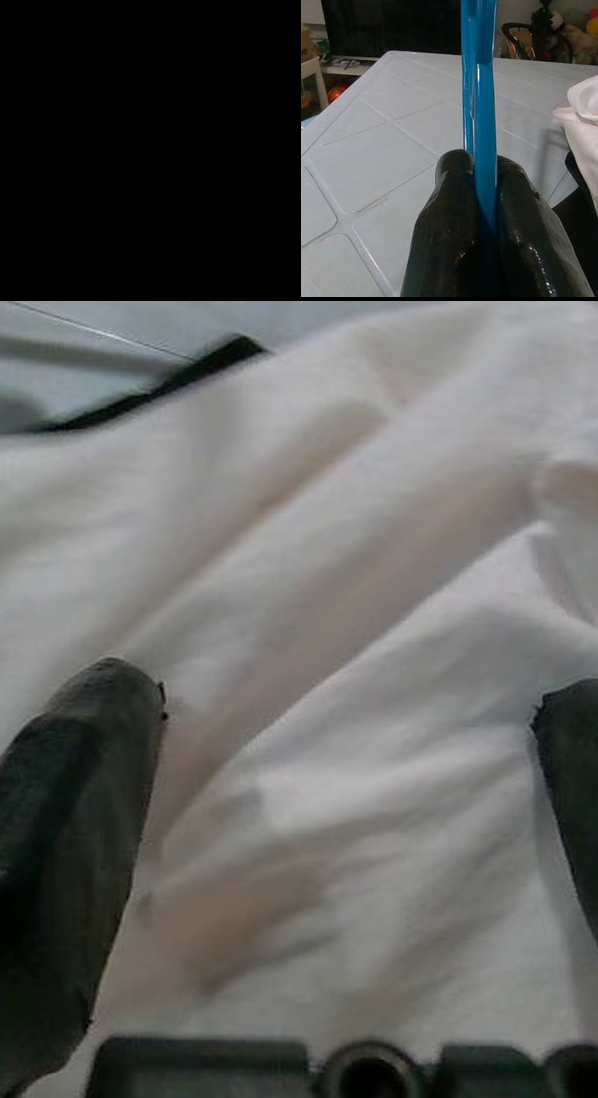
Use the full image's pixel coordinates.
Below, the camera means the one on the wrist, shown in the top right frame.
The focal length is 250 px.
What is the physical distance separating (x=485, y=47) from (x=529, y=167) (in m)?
0.21

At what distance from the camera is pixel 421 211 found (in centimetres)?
6.8

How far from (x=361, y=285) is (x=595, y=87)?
250 mm

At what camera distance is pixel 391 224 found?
0.19 metres

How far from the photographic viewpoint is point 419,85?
1.560 feet

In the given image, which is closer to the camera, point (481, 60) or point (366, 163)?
point (481, 60)

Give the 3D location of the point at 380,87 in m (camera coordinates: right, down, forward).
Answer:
(-0.120, -0.108, 0.453)

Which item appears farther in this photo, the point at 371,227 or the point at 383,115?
the point at 383,115

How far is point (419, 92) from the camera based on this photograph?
0.44 meters

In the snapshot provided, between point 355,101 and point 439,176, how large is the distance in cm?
35.6

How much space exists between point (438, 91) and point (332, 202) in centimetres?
29.4

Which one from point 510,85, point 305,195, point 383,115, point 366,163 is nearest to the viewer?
point 305,195

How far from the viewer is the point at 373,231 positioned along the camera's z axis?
0.19 meters

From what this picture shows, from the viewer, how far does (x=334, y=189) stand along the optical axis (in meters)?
0.22

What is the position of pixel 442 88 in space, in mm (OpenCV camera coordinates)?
(-13, -112, 469)

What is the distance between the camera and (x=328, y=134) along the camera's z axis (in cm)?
30.5

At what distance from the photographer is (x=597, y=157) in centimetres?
20.5

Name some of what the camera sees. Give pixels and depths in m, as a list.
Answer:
- blue bar [479,92]: 0.078 m
